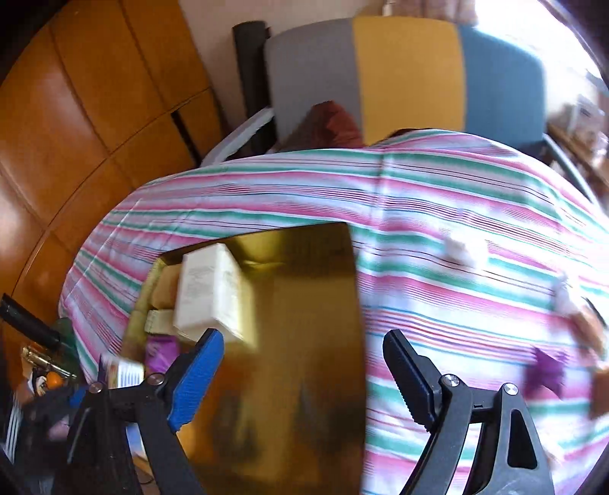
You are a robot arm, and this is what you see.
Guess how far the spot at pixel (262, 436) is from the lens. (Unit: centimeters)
The spot at pixel (262, 436) sits about 17.6 cm away.
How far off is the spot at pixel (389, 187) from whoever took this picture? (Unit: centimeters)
It's roughly 33.0 cm from the lens.
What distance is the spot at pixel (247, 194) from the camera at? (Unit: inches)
About 15.9 in from the camera.
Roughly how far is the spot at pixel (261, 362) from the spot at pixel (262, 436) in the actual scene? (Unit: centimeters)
Around 7.8 cm.
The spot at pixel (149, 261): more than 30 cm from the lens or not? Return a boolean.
true
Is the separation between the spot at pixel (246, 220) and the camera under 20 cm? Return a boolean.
false
